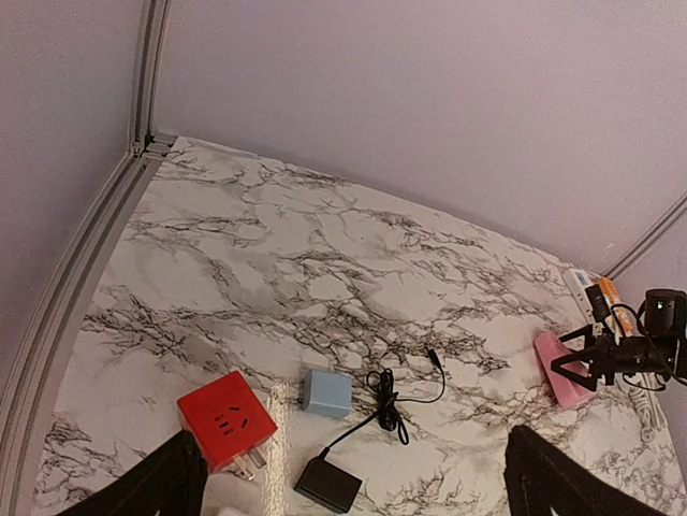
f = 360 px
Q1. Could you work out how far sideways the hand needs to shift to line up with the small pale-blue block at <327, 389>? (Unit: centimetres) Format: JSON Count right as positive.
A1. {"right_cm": -2.3}

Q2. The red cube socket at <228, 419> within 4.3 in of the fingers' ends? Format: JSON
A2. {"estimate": false}

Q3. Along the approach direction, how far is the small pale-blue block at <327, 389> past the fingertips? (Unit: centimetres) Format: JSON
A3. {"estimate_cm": 19.1}

